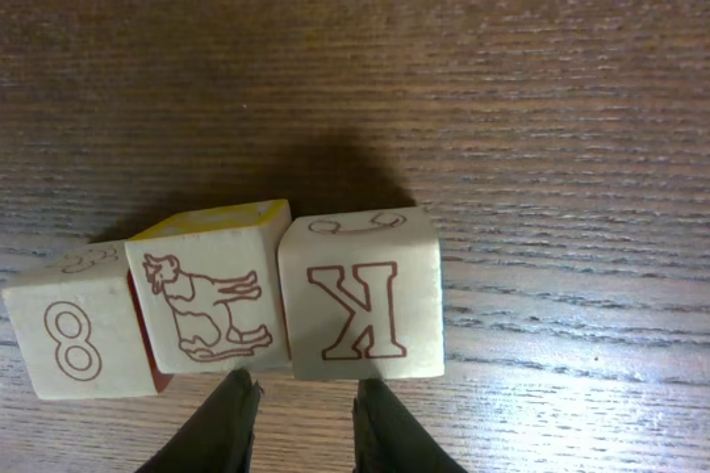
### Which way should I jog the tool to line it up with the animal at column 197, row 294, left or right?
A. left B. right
A

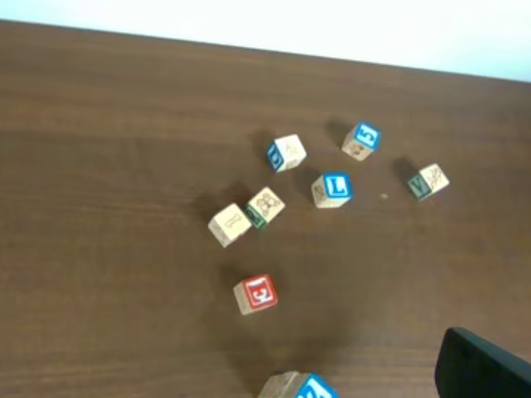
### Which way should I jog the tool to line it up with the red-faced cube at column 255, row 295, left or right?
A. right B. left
A

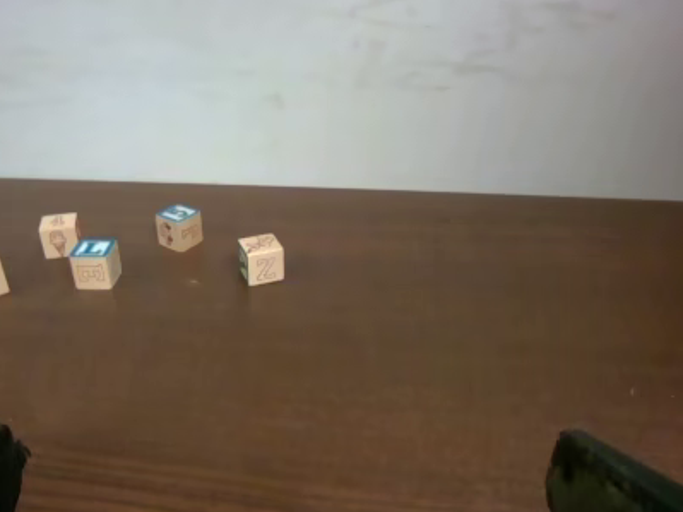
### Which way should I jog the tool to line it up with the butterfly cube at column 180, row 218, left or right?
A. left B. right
A

